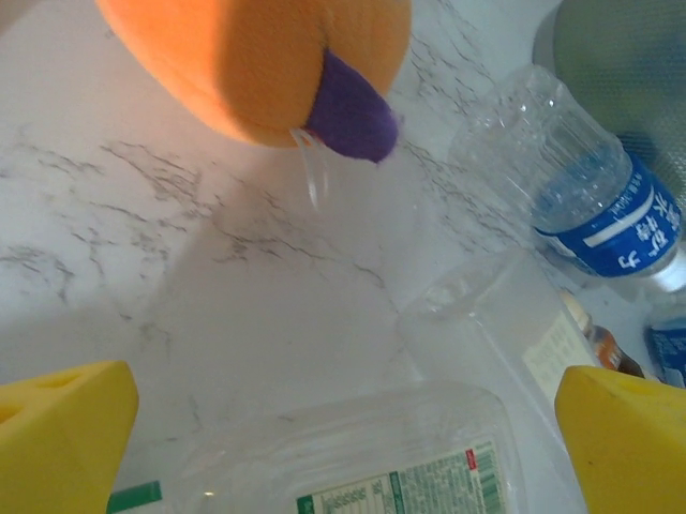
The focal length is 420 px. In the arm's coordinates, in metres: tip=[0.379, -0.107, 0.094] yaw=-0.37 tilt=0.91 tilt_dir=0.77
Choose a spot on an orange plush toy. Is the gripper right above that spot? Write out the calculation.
Orange plush toy: at (247, 65)
Spot straight below the gripper: (249, 380)
Error right in the image ≈ -0.027 m
Error up in the image ≈ 0.086 m
Image right, in the arm's axes = (cos(yaw), sin(yaw)) = (cos(-0.37), sin(-0.37)) = (0.932, -0.362)
Image up, in the arm's axes = (-sin(yaw), cos(yaw)) = (0.362, 0.932)
Move = error right × image right + error up × image up = -0.027 × (0.932, -0.362) + 0.086 × (0.362, 0.932) = (0.006, 0.090) m
New position = tip + move = (0.379, -0.107) + (0.006, 0.090) = (0.385, -0.017) m
Length of the move = √(0.006² + 0.090²) = 0.090 m
Lined up (within 0.02 m)? 0.090 ≥ 0.02, so no
